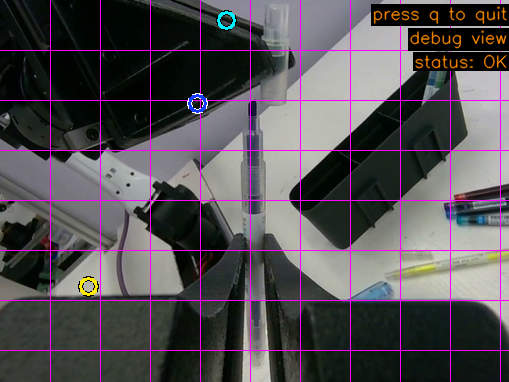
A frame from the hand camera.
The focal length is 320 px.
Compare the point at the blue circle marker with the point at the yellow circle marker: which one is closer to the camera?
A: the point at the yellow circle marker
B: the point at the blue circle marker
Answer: B: the point at the blue circle marker
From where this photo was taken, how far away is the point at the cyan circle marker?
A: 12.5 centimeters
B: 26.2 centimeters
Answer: A: 12.5 centimeters
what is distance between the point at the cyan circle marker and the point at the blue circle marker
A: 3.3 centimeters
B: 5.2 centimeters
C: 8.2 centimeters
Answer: A: 3.3 centimeters
